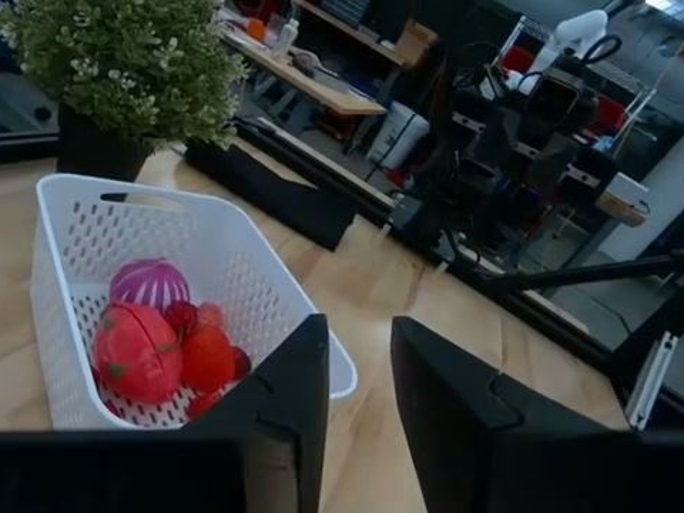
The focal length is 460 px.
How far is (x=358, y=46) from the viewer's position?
4.333 meters

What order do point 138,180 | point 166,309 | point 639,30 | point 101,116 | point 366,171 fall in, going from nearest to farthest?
1. point 166,309
2. point 101,116
3. point 138,180
4. point 366,171
5. point 639,30

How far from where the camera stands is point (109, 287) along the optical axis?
0.336 metres

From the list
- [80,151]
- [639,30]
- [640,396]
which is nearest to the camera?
[80,151]

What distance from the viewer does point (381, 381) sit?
1.387ft

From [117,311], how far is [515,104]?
1.591ft

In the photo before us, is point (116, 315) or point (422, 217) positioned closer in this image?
point (116, 315)

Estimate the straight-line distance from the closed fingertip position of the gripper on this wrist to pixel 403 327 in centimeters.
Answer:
1.4

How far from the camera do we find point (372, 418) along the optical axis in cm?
37.6

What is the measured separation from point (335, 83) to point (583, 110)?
195.8cm

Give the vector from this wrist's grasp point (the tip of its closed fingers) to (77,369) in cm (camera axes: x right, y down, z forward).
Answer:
(-11.4, 2.7, 7.5)

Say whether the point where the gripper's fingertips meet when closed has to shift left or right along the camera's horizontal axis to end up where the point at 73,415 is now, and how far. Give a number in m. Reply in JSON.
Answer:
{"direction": "left", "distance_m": 0.121}

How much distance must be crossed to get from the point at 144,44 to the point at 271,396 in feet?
1.088

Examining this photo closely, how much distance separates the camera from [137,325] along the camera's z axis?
0.853ft

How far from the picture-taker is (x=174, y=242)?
1.157ft

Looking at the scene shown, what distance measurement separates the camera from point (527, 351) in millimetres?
659

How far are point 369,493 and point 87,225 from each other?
26.5 cm

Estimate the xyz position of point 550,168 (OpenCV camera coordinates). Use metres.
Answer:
(0.217, -0.091, 0.492)

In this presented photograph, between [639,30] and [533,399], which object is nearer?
[533,399]

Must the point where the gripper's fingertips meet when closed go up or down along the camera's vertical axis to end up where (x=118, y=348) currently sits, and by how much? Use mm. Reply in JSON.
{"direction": "down", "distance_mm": 31}

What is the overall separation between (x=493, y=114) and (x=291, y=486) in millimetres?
527

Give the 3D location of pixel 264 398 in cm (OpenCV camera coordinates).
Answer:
(-1.1, 2.0, 6.6)

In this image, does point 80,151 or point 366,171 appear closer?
point 80,151

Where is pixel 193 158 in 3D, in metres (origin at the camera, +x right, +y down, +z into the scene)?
(-0.194, -0.127, 0.591)

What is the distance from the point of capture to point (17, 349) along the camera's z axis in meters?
0.263

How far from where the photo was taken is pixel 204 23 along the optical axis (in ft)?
1.184

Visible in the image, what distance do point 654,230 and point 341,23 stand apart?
3458 mm
